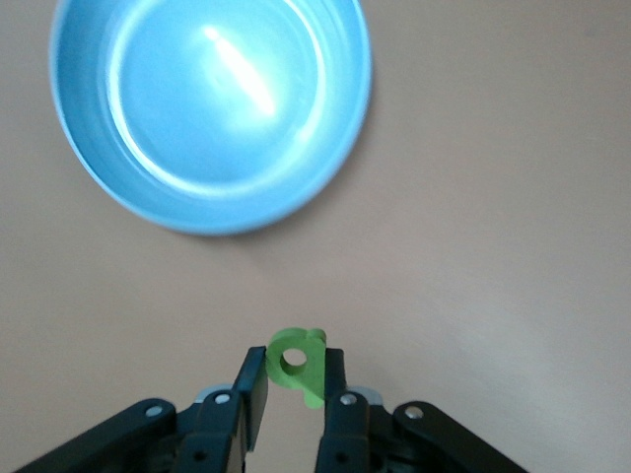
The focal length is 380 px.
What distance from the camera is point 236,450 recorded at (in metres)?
0.10

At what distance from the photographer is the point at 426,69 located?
25.1 centimetres

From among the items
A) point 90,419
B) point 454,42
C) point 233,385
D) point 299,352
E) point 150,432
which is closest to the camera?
point 150,432

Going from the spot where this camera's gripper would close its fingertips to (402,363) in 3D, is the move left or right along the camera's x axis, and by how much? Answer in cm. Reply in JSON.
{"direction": "right", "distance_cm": 7.0}

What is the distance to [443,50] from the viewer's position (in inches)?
9.82

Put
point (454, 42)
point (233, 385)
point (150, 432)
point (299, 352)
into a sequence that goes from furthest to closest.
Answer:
point (454, 42)
point (299, 352)
point (233, 385)
point (150, 432)

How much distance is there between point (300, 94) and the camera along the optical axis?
0.821 ft

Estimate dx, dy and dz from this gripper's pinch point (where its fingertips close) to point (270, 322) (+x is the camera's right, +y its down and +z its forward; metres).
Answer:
(-0.024, -0.004, 0.107)

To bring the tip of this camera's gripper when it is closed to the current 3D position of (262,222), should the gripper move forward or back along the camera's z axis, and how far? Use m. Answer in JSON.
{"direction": "forward", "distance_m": 0.080}

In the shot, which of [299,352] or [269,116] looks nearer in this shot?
[299,352]

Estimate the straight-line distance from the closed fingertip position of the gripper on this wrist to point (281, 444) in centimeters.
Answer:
14.5

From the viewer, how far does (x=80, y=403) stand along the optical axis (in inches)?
11.19

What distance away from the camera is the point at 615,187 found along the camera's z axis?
0.824 ft

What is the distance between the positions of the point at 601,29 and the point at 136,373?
395mm

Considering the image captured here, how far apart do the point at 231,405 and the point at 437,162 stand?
0.20 meters

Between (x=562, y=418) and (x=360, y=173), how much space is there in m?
0.22

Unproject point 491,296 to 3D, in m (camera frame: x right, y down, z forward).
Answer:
(0.119, 0.038, 0.262)

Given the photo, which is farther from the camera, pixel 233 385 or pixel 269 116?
pixel 269 116

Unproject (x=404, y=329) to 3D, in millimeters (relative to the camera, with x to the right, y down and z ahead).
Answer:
(60, 62, 267)

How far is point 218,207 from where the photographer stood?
251 mm

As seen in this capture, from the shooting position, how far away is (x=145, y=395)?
0.28 metres

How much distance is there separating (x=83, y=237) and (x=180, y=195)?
85mm

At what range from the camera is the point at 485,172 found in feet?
0.84

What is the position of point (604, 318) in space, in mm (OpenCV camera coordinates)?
(196, 53, 259)

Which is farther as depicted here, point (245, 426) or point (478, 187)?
point (478, 187)

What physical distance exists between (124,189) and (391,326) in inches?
7.95

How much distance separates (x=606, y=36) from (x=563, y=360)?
215mm
